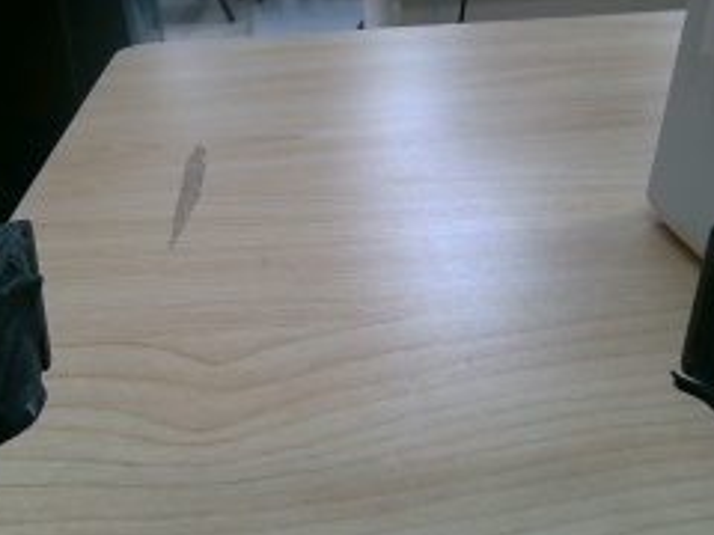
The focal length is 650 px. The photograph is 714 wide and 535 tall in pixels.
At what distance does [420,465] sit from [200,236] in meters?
0.13

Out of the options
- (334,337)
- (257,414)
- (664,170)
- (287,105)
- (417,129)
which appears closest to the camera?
(257,414)

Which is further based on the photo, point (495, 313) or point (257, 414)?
point (495, 313)

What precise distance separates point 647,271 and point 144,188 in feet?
0.65

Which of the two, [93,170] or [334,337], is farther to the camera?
[93,170]

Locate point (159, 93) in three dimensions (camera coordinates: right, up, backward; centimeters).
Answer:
(-11.8, 10.4, -37.2)

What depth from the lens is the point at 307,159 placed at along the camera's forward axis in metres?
0.30

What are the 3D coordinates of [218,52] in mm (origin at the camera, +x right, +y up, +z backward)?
(-99, 154, -446)

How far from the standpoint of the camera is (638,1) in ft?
4.21

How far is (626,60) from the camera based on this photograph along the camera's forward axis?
1.359ft

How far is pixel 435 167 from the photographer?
28.9cm

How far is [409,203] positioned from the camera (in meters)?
0.26

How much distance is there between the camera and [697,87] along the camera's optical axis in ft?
0.70

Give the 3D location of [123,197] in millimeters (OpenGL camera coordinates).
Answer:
(-99, 30, -265)

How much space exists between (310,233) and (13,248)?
0.17 m

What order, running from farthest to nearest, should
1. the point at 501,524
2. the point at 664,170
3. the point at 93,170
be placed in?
the point at 93,170, the point at 664,170, the point at 501,524

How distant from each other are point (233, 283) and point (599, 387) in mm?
115

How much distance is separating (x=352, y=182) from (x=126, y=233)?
0.10m

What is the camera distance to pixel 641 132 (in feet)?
1.05

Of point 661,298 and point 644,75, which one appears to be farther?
point 644,75

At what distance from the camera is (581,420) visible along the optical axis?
0.560ft

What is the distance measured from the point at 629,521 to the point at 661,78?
31.2cm

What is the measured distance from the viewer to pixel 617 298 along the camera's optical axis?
0.21 metres
